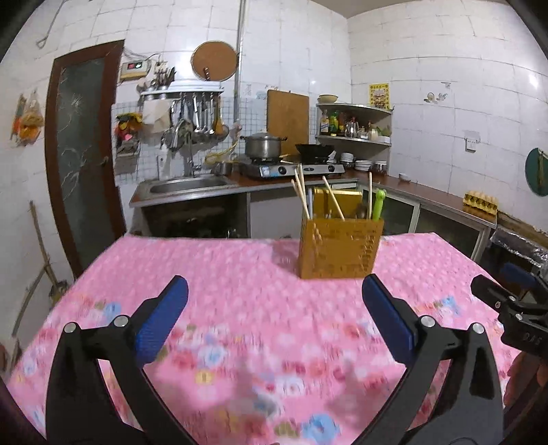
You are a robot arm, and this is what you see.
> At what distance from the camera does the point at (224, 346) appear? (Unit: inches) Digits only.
9.7
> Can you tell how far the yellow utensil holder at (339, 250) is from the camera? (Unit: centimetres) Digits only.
37.8
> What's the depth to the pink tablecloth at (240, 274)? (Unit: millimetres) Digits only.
410
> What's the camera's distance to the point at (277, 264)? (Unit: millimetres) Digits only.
448
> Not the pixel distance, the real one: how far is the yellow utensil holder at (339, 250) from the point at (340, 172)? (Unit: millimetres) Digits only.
1249
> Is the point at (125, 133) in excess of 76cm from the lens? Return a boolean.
true
